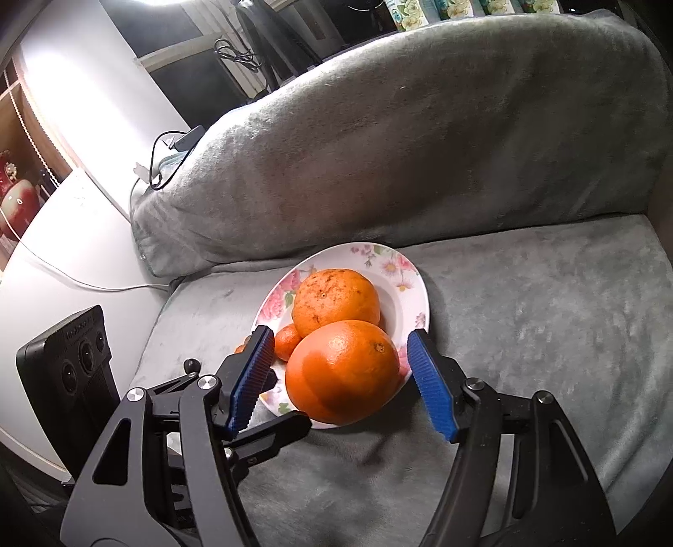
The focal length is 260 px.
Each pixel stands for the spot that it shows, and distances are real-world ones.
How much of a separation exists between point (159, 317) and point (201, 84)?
0.804 metres

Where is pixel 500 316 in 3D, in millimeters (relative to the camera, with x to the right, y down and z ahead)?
(127, 40, 171)

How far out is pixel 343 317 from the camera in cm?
18.4

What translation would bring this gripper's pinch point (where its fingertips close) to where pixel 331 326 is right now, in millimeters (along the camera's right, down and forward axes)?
(-5, -2, 13)

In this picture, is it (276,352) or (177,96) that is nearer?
(276,352)

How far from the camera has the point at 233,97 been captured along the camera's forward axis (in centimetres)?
80.5

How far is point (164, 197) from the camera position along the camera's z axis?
310 millimetres

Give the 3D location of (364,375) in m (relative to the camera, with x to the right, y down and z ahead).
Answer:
(0.013, 0.055, 0.121)

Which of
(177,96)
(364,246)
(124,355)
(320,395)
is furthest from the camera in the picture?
(177,96)

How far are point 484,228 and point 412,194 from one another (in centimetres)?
8.1

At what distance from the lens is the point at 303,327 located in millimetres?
196

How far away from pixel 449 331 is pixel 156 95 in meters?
0.824

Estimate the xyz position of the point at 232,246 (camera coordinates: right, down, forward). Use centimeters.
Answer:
(-16.0, -2.8, 36.6)

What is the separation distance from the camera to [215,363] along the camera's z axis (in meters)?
0.299

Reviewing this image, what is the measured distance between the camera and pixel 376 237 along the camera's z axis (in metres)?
0.272

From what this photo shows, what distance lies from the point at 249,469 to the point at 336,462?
9.3 centimetres

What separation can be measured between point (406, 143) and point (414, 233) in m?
0.102

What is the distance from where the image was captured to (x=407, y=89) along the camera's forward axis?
14.8 cm

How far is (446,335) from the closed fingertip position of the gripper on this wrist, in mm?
104

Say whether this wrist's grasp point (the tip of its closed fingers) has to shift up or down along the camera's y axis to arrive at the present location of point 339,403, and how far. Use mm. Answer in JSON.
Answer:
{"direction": "down", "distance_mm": 35}

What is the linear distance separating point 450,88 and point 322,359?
193 mm

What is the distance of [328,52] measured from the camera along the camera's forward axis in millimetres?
726

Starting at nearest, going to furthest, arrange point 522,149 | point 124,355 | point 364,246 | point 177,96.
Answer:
point 522,149 < point 364,246 < point 124,355 < point 177,96

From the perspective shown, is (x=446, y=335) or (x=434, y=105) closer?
(x=434, y=105)

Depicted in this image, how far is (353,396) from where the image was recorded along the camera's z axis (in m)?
0.120

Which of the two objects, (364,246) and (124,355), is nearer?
(364,246)

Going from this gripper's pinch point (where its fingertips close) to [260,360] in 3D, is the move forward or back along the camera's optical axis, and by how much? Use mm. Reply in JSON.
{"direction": "back", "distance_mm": 32}
